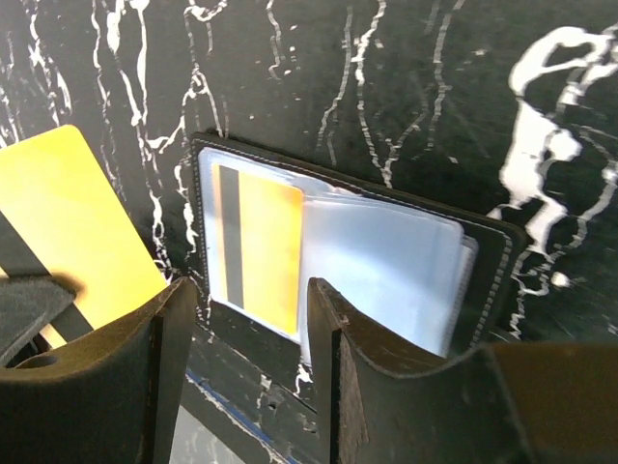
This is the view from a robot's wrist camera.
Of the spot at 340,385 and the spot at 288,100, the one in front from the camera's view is the spot at 340,385.
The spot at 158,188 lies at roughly 0.261 m from the camera.
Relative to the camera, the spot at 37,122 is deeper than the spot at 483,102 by 0.199 m.
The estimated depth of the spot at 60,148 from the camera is 0.123 m.
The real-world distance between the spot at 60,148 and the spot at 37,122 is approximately 0.267 m.
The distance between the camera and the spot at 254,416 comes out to 0.305 m.
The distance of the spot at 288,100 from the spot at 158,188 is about 0.125 m.
